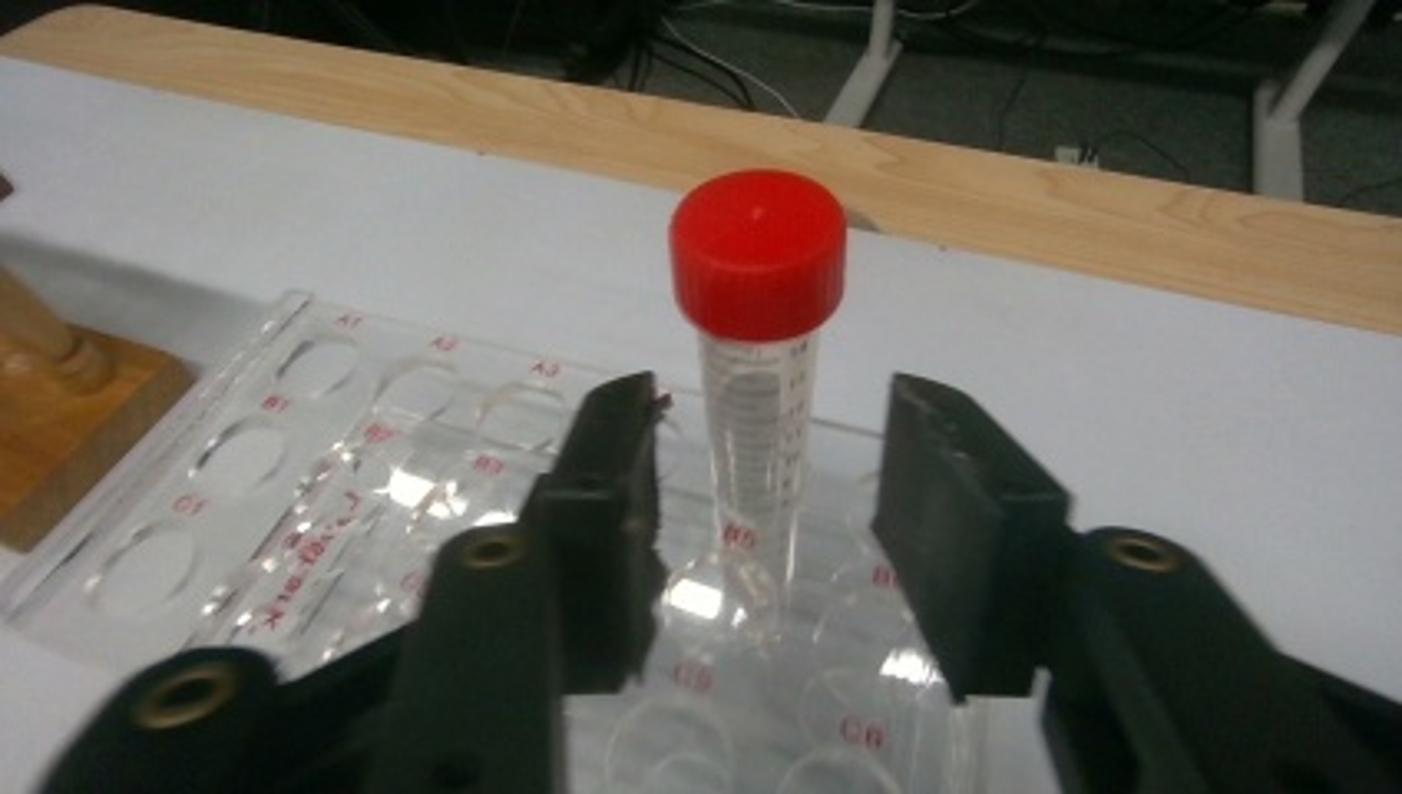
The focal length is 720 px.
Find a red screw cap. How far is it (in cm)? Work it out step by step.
Location: (755, 223)
Opposite edges: (672, 256), (844, 256)
Size in the image = 844 − 672 = 172 px
True size ≈ 2.0 cm
Depth = focal length × true size / size in the image = 720 × 2.0 / 172 = 8.4 cm
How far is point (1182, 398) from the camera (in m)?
0.218
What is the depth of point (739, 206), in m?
0.084
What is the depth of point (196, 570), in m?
0.120
